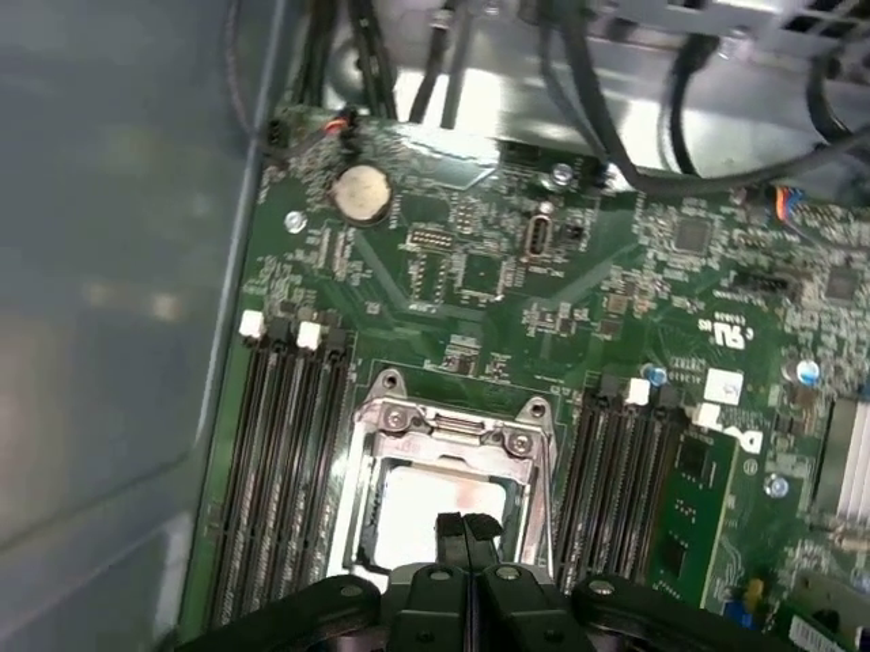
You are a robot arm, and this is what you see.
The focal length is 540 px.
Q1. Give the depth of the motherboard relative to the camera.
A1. I'd say 20.0cm.

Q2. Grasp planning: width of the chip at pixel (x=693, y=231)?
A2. 1.2cm, roughly.

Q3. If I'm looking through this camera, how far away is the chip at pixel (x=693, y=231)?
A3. Close to 19.9cm.

